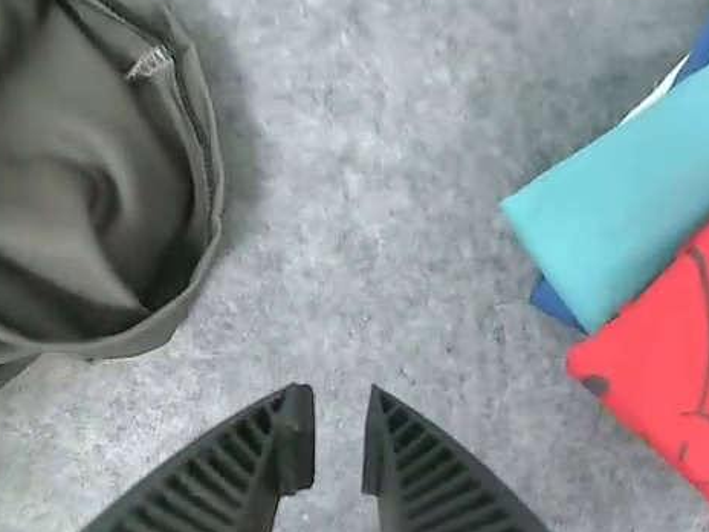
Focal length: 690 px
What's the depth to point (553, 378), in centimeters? 26.5 cm
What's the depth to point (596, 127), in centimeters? 25.6 cm
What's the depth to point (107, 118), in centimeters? 24.1 cm
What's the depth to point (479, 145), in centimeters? 25.8 cm
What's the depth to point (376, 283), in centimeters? 26.3 cm
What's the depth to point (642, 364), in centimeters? 21.9 cm
